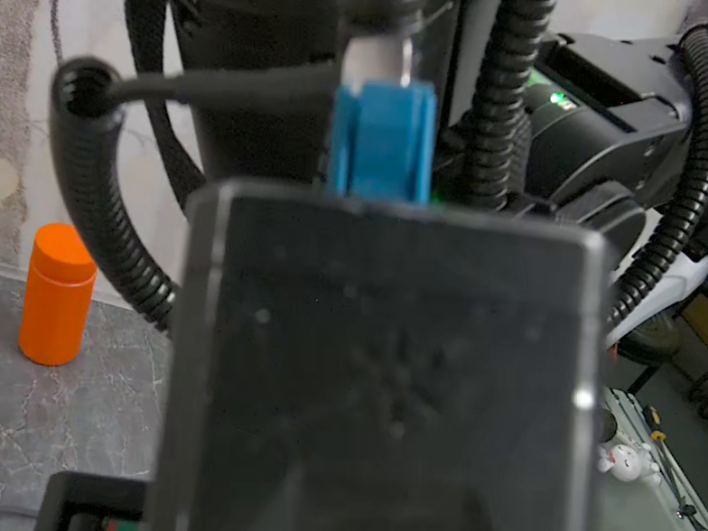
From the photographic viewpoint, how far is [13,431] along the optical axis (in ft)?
1.444

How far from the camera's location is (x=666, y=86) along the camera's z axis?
22.8cm

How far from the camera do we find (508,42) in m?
0.110

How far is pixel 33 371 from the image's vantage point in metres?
0.495

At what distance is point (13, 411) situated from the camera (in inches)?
17.94

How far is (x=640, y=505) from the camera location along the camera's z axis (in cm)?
75.4

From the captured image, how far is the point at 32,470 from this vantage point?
1.385 ft

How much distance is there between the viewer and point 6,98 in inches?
22.12
